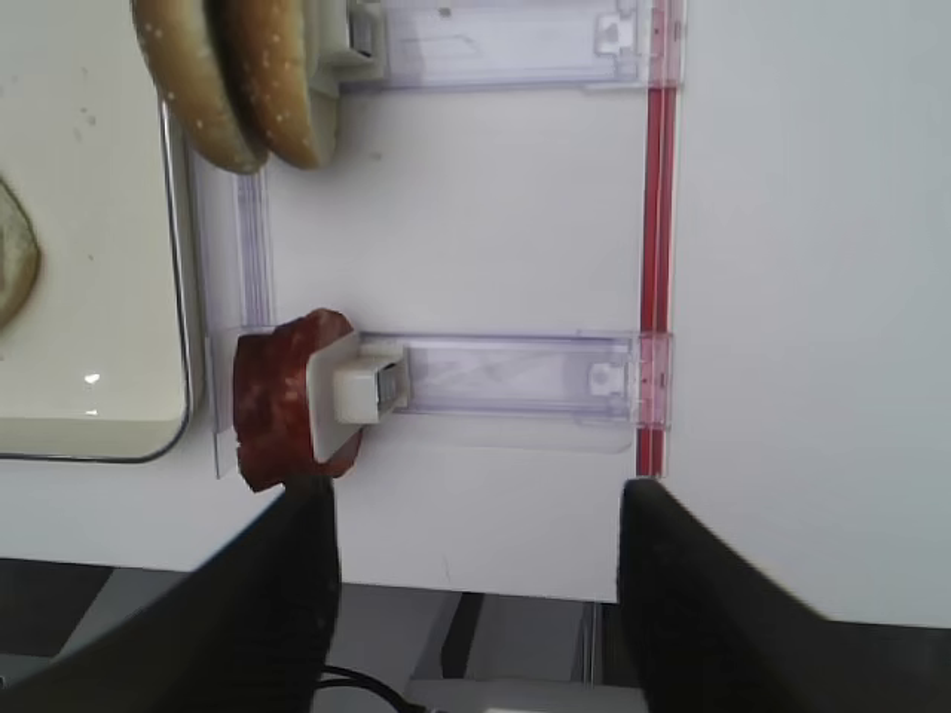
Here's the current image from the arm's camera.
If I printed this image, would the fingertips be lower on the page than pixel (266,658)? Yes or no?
no
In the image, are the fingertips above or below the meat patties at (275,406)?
below
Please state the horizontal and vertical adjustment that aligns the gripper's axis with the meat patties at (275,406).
6.9 cm to the left / 4.1 cm down
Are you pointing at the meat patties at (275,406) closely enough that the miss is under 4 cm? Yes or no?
no
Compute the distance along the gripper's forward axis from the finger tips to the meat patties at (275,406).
12.5 cm
